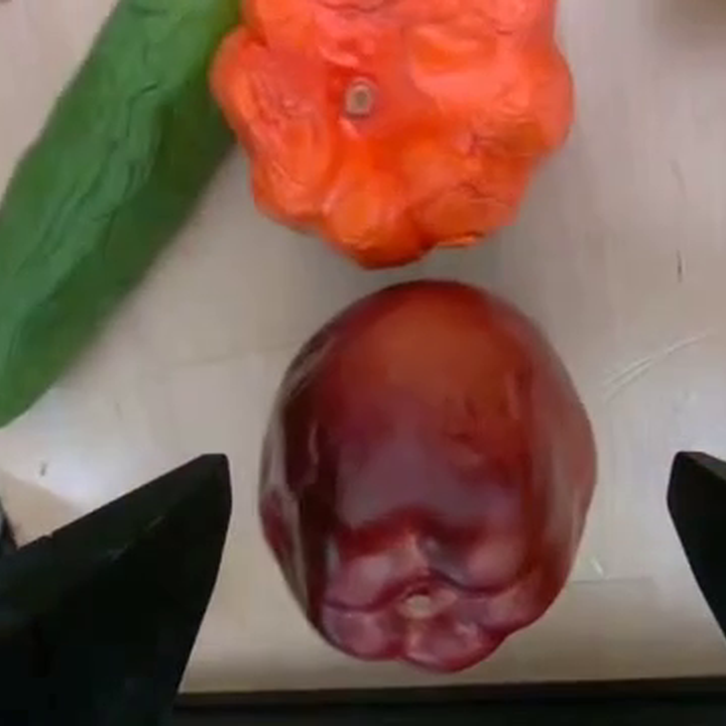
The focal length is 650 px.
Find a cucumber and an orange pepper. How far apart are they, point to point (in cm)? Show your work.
Cucumber: at (69, 222), depth: about 17.2 cm
Orange pepper: at (394, 111), depth: about 12.1 cm
Difference in the image plane: about 8.6 cm
Depth difference = 17.2 - 12.1 = 5.1 cm
Total distance = sqrt(difference in the image plane^2 + depth difference^2) = sqrt(8.6^2 + 5.1^2) = 10.0 cm
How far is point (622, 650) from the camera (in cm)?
20.2
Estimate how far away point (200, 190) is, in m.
0.191
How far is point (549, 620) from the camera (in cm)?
20.5
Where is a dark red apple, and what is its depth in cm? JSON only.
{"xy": [426, 474], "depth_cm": 10.9}
